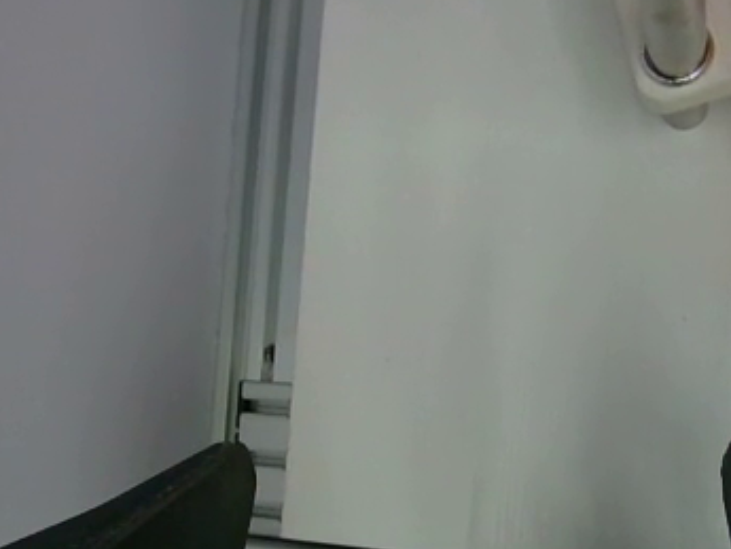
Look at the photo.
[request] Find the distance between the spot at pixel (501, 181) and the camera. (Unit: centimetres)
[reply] 43.5 cm
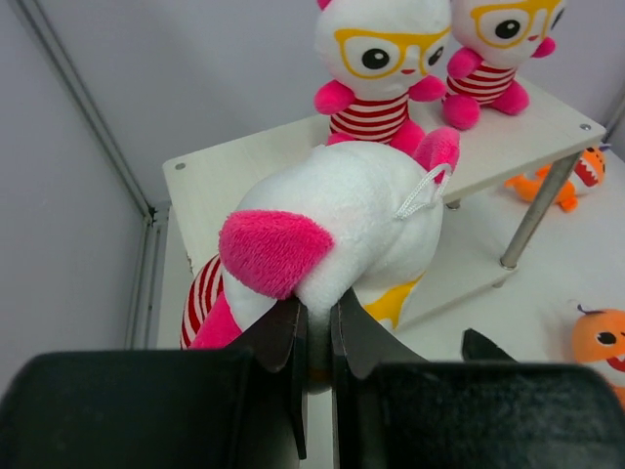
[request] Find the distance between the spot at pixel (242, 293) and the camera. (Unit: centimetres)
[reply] 12.9 cm
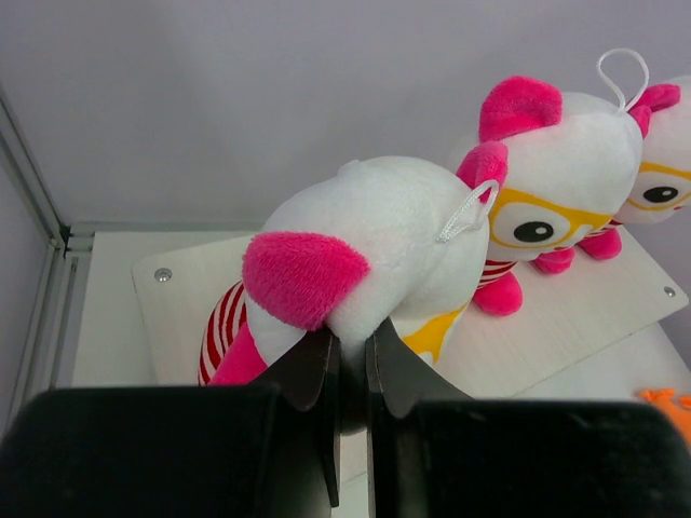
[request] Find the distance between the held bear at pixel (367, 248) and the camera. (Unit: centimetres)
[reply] 11.6 cm
